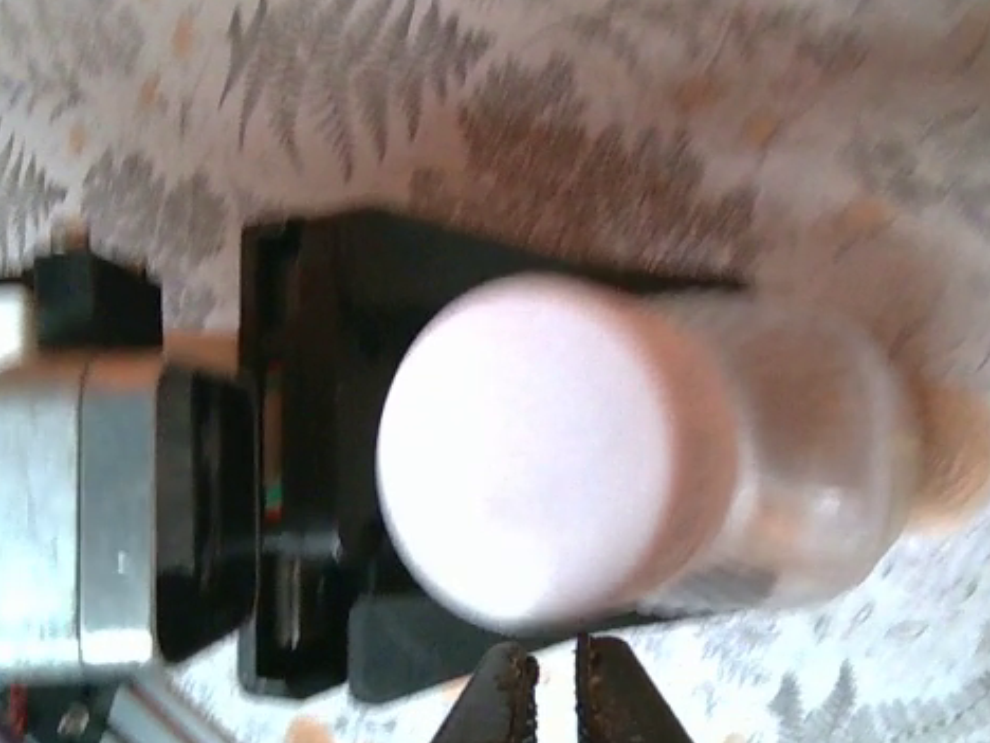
Distance of the white bottle cap from the gripper fingertips (millimetres)?
Answer: That's about 28 millimeters.
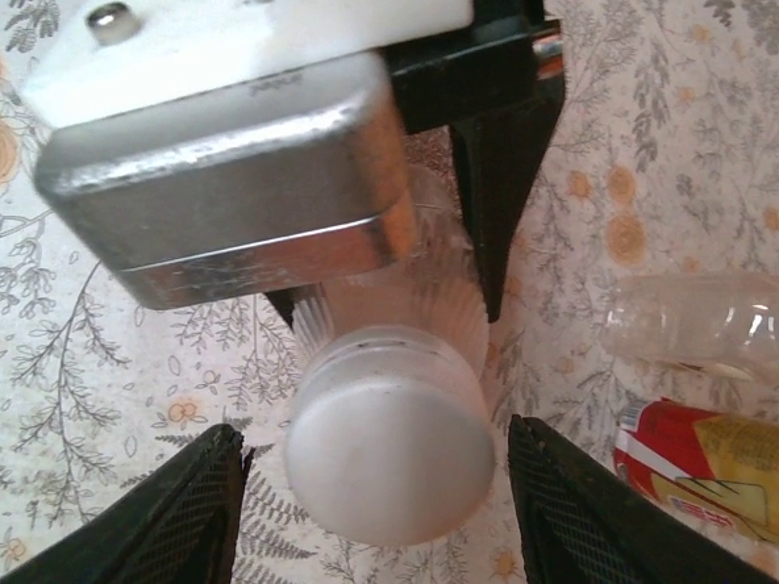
Distance of the white cap from the gripper fingertips (millimetres)?
Answer: That's about 6 millimeters.
